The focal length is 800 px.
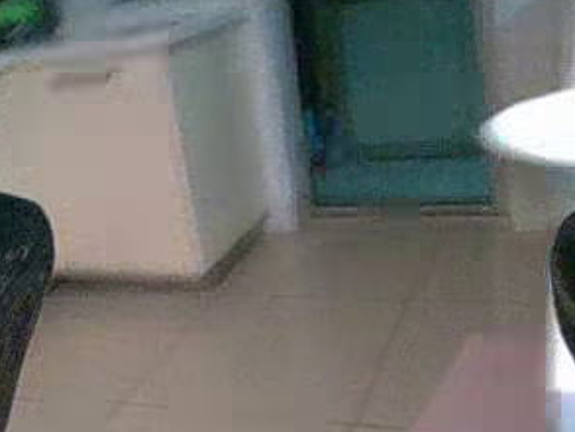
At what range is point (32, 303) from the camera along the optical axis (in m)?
0.10

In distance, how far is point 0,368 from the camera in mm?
84

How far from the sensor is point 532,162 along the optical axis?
1.210 ft

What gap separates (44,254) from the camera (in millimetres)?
97

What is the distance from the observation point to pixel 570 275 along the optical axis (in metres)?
0.10

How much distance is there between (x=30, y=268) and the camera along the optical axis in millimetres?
91
